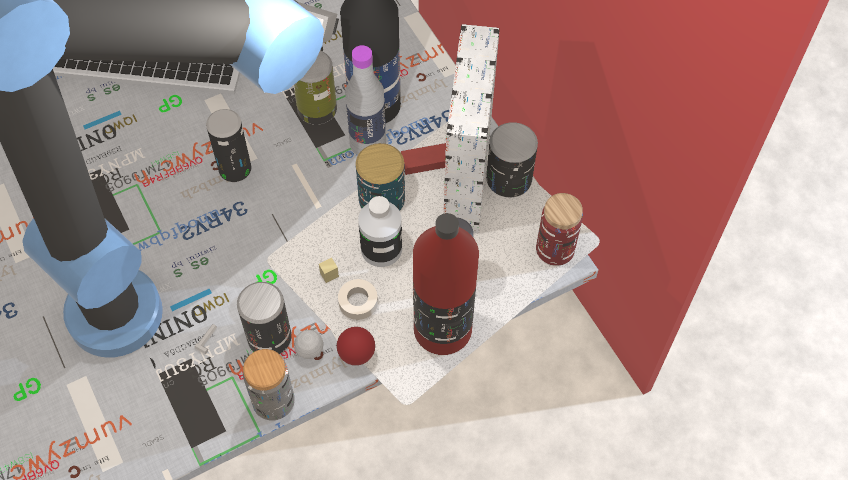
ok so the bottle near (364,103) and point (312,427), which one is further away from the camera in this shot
point (312,427)

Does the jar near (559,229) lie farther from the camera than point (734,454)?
no

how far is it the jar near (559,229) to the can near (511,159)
roughly 0.14 meters

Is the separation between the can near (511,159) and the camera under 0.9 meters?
no

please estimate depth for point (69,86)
roughly 1.96 meters

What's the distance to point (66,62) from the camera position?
roughly 1.97 meters

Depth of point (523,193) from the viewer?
roughly 1.85 meters

